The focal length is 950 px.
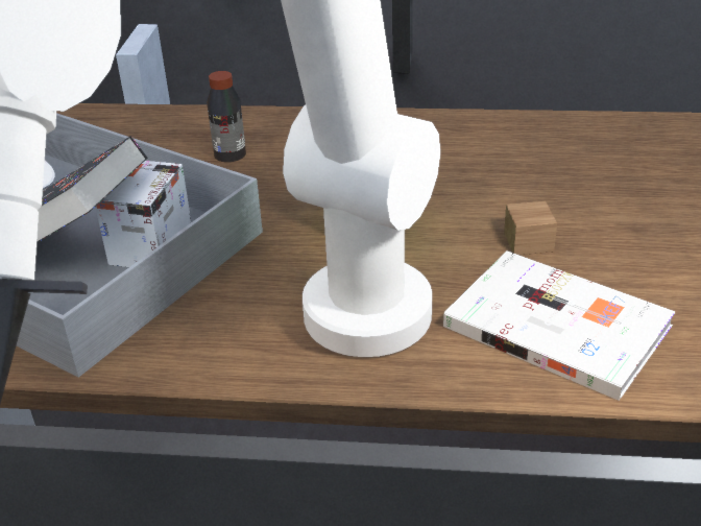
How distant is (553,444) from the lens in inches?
75.66

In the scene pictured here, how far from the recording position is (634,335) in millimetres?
941

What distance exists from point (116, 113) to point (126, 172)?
16.35 inches

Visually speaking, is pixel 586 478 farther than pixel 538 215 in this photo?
No

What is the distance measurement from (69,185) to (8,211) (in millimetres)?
446

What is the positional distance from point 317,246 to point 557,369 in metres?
0.333

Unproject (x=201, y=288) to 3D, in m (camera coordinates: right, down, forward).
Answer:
(-0.166, 0.029, 1.059)

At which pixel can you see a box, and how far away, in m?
(143, 212), 1.038 m

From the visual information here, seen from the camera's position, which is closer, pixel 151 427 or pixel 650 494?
pixel 650 494

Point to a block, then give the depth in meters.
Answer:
(530,228), 1.068 meters

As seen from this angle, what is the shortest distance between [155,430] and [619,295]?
49.47 inches

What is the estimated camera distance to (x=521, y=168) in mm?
1246

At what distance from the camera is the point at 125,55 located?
9.341 feet

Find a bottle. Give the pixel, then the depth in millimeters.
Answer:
(225,118), 1249 millimeters

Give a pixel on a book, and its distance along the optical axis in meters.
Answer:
(560, 323), 0.960 meters

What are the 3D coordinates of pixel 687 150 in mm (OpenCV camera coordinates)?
(452, -150, 1268)

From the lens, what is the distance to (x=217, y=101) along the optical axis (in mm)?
1238

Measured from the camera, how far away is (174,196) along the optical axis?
1.091m

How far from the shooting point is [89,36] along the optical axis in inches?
23.13

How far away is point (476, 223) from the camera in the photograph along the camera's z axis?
1144 mm
